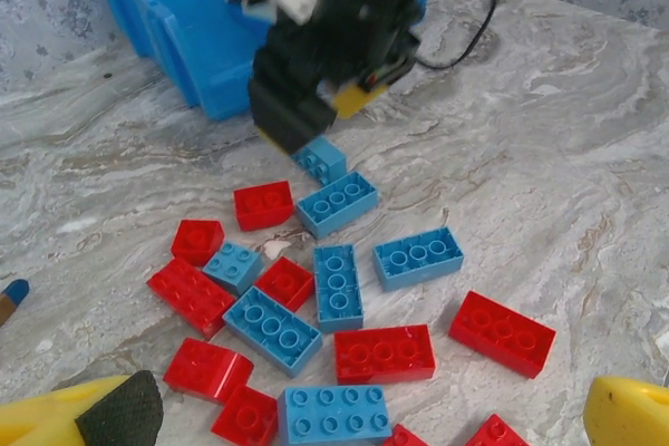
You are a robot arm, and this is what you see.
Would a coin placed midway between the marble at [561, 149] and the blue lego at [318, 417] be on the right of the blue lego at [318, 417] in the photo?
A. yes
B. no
A
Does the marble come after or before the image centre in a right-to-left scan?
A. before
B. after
A
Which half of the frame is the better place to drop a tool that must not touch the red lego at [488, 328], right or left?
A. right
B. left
B
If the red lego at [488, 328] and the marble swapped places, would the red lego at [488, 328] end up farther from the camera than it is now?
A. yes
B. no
A
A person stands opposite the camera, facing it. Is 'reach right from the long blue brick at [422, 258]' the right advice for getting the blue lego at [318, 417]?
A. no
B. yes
B
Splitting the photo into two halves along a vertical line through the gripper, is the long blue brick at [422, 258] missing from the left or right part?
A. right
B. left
B
